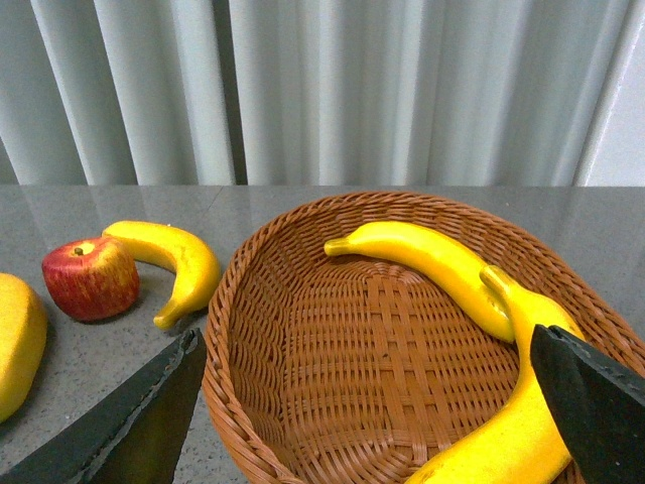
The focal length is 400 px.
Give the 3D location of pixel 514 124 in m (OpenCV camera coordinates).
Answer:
(0.290, -0.185, 0.604)

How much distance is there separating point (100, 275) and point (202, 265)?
81 millimetres

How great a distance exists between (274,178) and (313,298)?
340 millimetres

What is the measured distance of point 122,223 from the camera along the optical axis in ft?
1.409

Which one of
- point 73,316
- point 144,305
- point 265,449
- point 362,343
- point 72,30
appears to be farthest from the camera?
point 72,30

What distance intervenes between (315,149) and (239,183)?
134mm

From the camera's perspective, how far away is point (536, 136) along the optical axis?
2.023 feet

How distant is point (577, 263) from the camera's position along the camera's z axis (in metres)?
0.427

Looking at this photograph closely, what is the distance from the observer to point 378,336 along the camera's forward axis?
1.033ft

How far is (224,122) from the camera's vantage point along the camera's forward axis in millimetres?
589

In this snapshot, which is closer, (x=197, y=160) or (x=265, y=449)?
(x=265, y=449)

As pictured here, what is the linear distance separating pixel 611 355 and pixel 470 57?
18.45 inches

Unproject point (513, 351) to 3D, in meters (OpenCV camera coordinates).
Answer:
(0.143, 0.079, 0.300)

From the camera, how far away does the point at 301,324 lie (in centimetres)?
32.5

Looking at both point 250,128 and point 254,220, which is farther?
point 250,128

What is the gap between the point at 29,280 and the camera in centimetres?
40.1

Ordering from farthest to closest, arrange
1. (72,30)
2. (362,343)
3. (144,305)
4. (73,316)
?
(72,30) > (144,305) > (73,316) > (362,343)

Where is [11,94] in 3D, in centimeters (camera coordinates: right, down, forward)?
(-44.5, -21.8, 56.8)

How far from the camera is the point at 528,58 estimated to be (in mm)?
559

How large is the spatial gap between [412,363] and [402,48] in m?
0.440

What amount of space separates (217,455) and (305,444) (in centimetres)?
5.5

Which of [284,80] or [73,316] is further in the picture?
[284,80]

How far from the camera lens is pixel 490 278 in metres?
0.286
